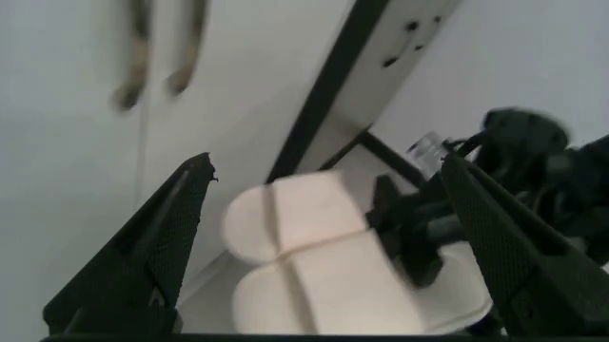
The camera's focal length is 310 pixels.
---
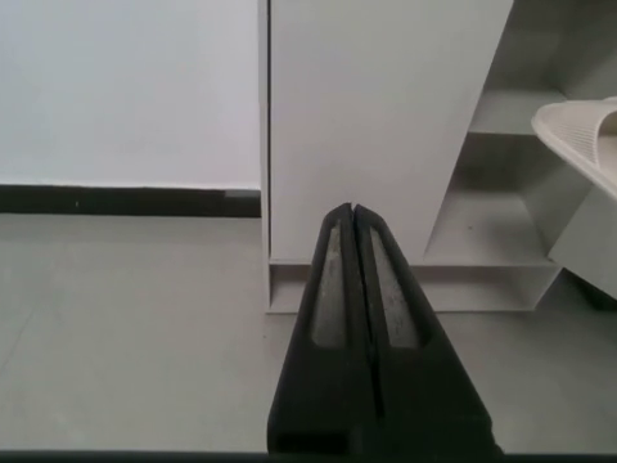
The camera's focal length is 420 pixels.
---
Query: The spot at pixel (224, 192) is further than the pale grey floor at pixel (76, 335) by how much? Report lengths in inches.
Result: 6.1 inches.
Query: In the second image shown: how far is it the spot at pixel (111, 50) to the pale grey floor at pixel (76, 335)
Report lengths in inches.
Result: 16.6 inches.
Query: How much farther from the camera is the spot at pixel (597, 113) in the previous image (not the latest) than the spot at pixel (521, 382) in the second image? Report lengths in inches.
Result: 9.1 inches.
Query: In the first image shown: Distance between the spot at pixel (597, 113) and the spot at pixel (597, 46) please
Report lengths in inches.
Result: 7.3 inches.
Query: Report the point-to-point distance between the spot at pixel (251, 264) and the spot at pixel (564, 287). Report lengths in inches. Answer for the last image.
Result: 23.0 inches.
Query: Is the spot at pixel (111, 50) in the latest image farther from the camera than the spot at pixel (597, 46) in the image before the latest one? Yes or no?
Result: No.
